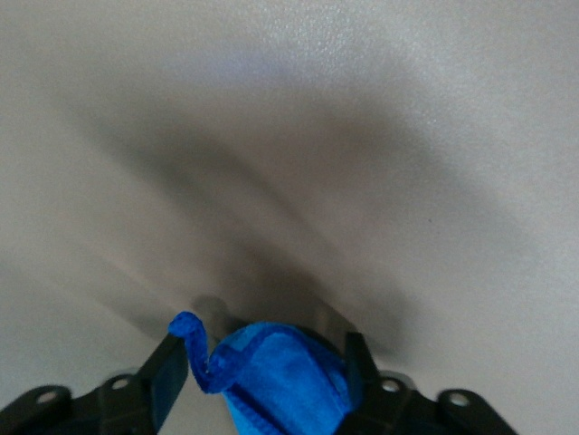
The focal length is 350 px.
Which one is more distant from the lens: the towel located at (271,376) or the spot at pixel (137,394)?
the towel located at (271,376)
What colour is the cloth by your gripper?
The cloth is bright blue.
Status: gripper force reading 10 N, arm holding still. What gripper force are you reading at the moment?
My gripper force reading is 10 N.
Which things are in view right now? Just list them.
Blue cloth, black gripper fingers, pale grey surface
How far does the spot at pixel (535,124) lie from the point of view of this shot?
~11.8 cm
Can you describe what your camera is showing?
I see a piece of fabric held between two dark gripper fingers above a plain, pale surface with blurry shadows across it.
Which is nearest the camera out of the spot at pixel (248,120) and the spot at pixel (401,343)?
the spot at pixel (248,120)
